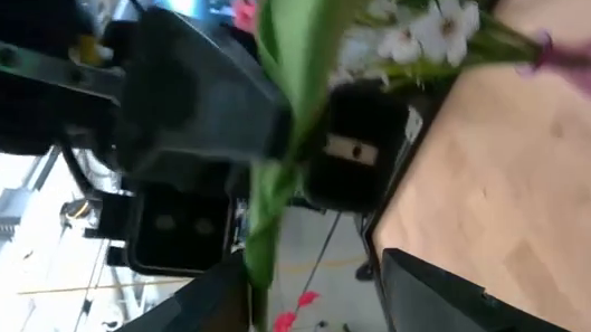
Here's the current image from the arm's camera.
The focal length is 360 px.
| end effector move to the stem at column 259, row 218 (L/R, U/D, F/B) | Left 0.019 meters, up 0.020 meters and back 0.012 meters |
